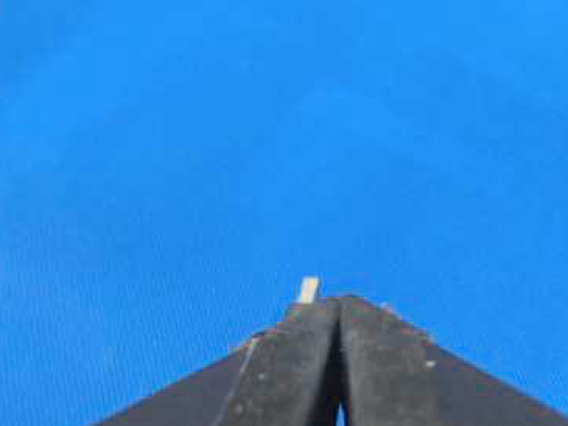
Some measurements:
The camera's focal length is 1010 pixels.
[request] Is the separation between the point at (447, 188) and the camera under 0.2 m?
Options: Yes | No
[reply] No
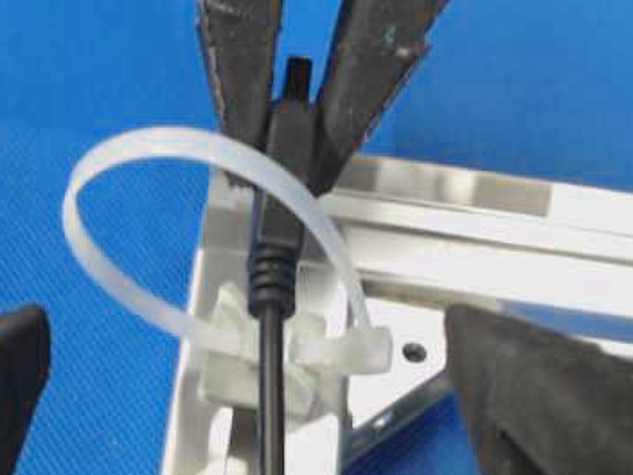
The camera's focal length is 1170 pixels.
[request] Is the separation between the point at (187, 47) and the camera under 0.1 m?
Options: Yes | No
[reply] No
